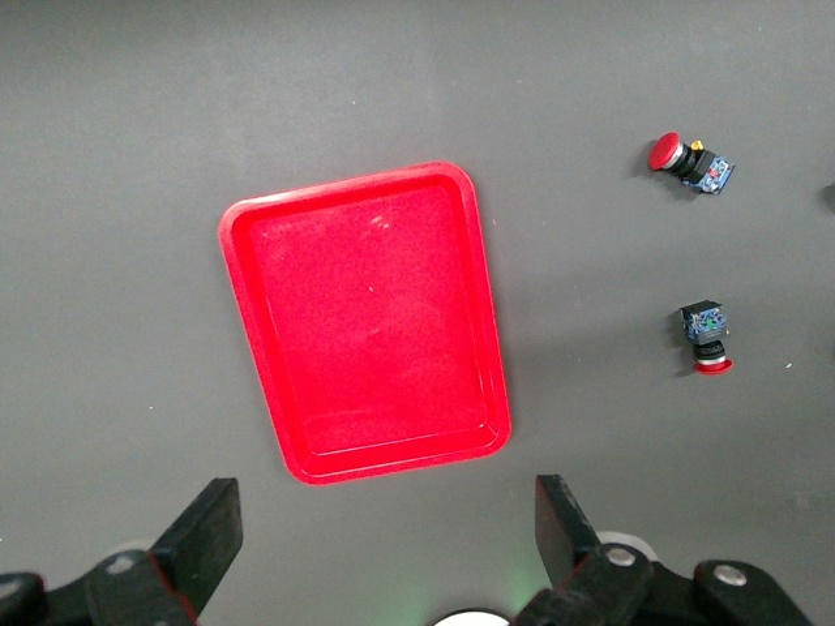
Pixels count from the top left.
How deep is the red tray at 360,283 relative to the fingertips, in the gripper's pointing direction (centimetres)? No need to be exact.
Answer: 40 cm
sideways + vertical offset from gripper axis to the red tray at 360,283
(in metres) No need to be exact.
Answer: 0.06 m left, 0.07 m up
